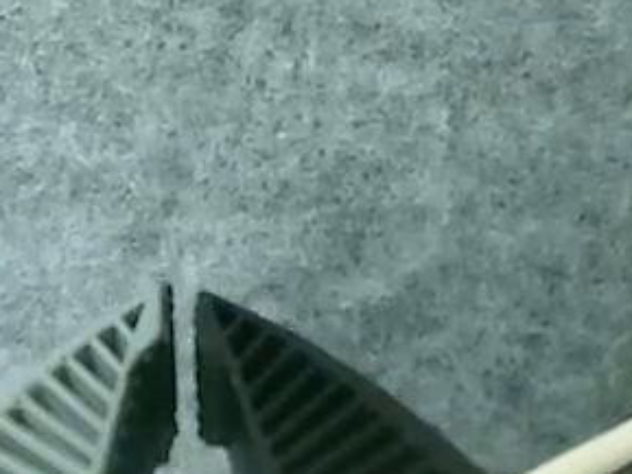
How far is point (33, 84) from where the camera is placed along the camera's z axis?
0.16 metres

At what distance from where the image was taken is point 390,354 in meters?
0.17

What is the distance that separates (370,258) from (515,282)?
24mm

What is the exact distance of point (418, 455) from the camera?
9.8cm

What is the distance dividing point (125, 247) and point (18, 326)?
22 mm

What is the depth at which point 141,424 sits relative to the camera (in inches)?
4.23

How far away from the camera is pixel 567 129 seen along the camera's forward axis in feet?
0.55

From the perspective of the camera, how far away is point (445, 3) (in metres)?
0.17

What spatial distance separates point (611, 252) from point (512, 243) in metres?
0.02

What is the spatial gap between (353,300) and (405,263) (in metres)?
0.01

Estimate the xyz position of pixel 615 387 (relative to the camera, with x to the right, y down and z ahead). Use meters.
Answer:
(0.049, 0.025, 0.170)

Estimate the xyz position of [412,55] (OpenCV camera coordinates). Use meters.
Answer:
(0.016, -0.031, 0.167)

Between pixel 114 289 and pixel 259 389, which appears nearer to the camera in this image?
pixel 259 389

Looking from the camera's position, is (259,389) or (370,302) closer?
(259,389)

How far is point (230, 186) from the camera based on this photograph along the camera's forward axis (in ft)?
0.55

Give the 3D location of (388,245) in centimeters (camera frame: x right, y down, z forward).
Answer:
(1.2, 0.1, 16.7)

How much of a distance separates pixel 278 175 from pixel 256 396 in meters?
0.06

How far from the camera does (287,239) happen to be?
16.7 cm

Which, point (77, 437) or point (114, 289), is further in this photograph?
point (114, 289)

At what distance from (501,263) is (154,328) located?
7.1 centimetres

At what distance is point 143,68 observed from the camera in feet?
0.54
